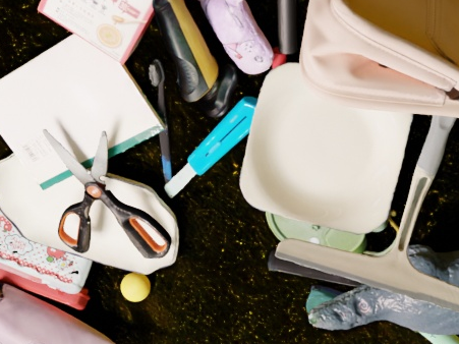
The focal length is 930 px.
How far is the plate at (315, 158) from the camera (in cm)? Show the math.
Opposite edges: (250, 124), (402, 165)
Real size across the view: about 16.7 cm
Size in the image = sqrt((402 - 250)^2 + (165 - 124)^2) = 157 px
Distance = focal length * real size / size in the image = 930 * 16.7 / 157 = 98.9 cm
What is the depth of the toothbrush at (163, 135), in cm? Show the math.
Opposite edges: (154, 60), (171, 178)
Real size across the view: about 14.2 cm
Size in the image = sqrt((171 - 154)^2 + (178 - 60)^2) = 119 px
Distance = focal length * real size / size in the image = 930 * 14.2 / 119 = 111.0 cm
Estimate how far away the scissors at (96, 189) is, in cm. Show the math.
Opposite edges: (45, 130), (164, 256)
Real size across the view: about 21.6 cm
Size in the image = sqrt((164 - 45)^2 + (256 - 130)^2) = 173 px
Distance = focal length * real size / size in the image = 930 * 21.6 / 173 = 116.1 cm
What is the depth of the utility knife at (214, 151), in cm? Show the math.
Opposite edges: (257, 100), (169, 196)
Real size across the view: about 15.4 cm
Size in the image = sqrt((257 - 169)^2 + (196 - 100)^2) = 130 px
Distance = focal length * real size / size in the image = 930 * 15.4 / 130 = 110.2 cm
